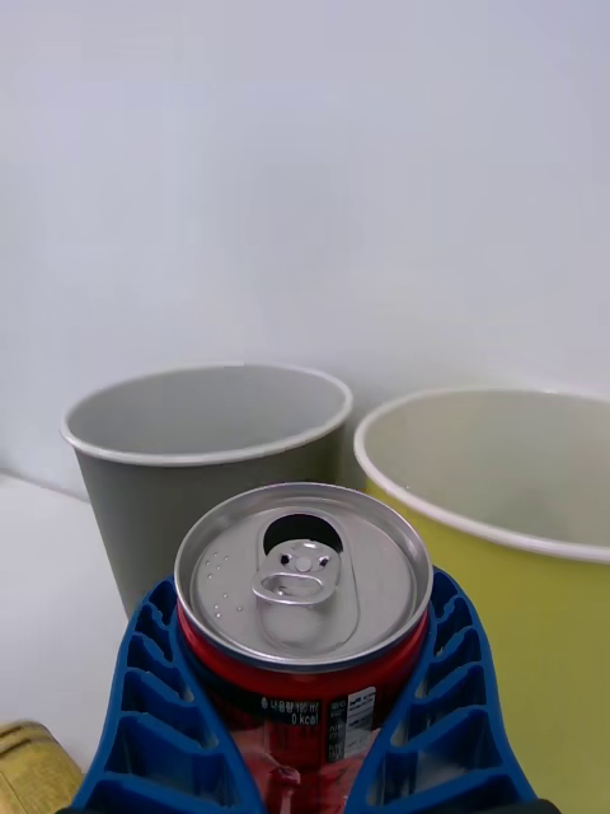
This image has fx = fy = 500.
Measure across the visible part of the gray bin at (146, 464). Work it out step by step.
True size ≈ 17.2 cm
Edge pixels: (93, 509), (346, 419)
Size in pixels = √((346 - 93)² + (509 - 419)²) = 269 px
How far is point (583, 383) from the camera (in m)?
0.341
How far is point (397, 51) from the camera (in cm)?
33.2
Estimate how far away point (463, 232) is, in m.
0.349
